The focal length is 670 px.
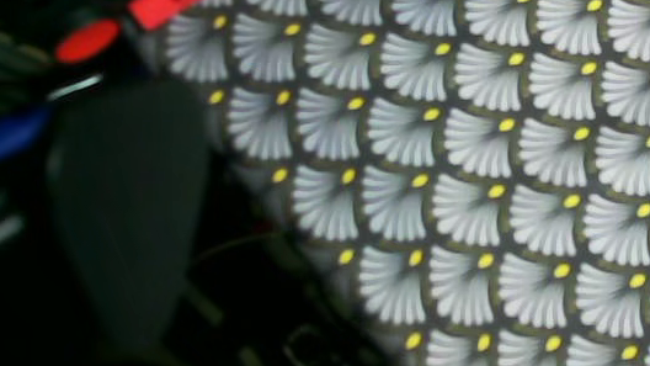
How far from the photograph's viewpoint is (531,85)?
25.0cm

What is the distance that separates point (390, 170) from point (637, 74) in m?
0.104

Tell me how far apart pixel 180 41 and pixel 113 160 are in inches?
7.84

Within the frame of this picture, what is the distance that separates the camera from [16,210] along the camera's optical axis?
75 mm

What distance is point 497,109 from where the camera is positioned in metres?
0.251

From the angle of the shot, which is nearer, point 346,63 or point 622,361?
point 622,361

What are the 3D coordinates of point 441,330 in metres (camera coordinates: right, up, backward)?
(0.043, -0.054, -0.244)

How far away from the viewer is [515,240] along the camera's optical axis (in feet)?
0.801

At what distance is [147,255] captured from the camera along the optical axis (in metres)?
0.087

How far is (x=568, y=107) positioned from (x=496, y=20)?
0.045 meters

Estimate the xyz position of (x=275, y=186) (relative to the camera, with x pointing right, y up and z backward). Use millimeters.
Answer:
(-17, -1, -259)

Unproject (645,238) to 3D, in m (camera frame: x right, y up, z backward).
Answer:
(0.121, -0.021, -0.236)

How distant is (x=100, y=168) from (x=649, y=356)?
21.9 centimetres

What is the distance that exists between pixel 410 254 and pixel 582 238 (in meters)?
0.066

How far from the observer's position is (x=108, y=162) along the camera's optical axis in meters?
0.081

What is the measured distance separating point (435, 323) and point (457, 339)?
10 mm

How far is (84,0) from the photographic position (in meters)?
0.237

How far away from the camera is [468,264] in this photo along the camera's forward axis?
0.246m

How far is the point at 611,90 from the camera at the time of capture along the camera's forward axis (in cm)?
24.4
